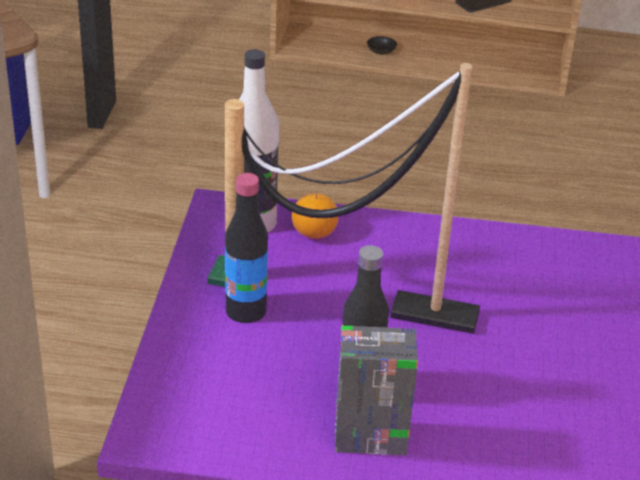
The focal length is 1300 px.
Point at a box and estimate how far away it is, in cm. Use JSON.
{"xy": [375, 390], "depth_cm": 160.5}
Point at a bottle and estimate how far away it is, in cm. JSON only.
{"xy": [246, 256], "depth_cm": 179.2}
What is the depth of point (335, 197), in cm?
342.4
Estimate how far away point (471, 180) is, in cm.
351.3
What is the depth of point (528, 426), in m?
1.725
